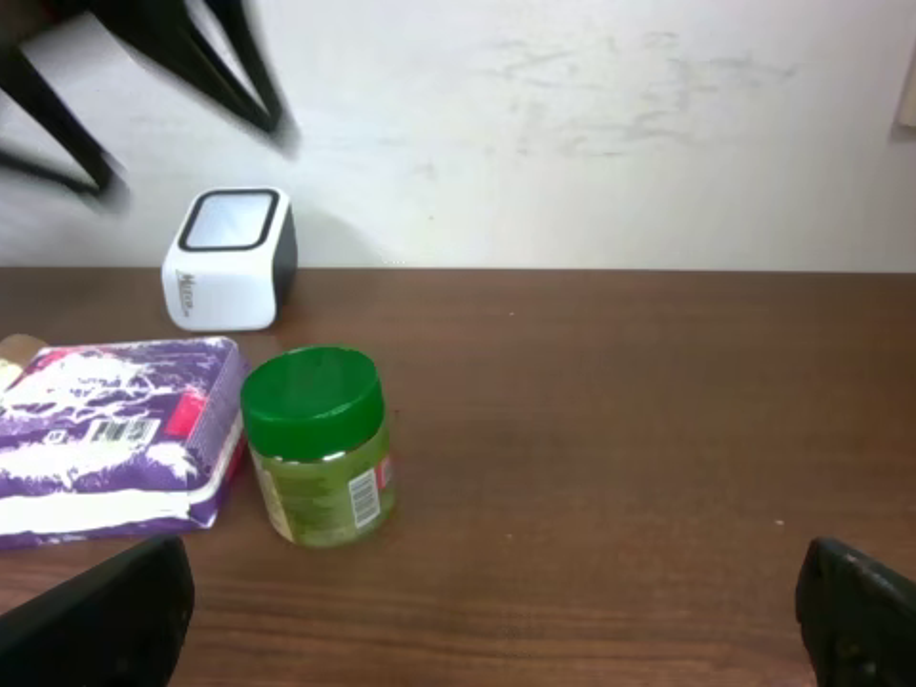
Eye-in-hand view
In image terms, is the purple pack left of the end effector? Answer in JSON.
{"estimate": true}
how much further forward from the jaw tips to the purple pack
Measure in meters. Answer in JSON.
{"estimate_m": 0.176}
